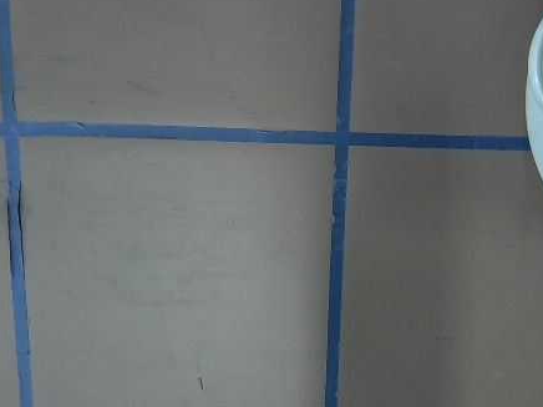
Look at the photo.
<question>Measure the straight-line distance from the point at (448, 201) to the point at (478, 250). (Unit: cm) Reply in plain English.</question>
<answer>They're about 4.5 cm apart.</answer>
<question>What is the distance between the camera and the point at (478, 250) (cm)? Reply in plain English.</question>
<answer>42.6 cm, roughly.</answer>
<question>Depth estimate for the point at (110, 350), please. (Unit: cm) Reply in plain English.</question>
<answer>About 45.7 cm from the camera.</answer>
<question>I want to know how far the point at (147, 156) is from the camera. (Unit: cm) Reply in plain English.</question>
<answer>Looks like 43.4 cm.</answer>
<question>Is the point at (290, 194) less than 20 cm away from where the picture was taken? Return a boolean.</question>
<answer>False</answer>
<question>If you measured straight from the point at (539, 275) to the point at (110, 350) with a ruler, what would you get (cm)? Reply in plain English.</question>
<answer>My estimate is 33.8 cm.</answer>
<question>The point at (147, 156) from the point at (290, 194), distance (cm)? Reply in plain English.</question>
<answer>Best guess: 10.8 cm.</answer>
